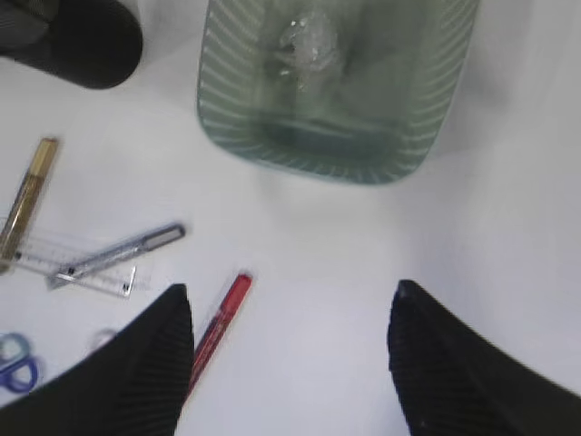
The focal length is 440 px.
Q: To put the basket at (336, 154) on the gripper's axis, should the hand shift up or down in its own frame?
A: Down
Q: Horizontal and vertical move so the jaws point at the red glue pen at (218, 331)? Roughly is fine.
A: Left: 5 centimetres / down: 17 centimetres
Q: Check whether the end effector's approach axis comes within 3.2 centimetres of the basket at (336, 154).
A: No
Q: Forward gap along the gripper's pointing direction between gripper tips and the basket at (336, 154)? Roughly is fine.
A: 24 centimetres
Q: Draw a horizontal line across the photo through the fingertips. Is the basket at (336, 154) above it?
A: Yes
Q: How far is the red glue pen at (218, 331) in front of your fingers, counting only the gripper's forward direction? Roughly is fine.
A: 19 centimetres
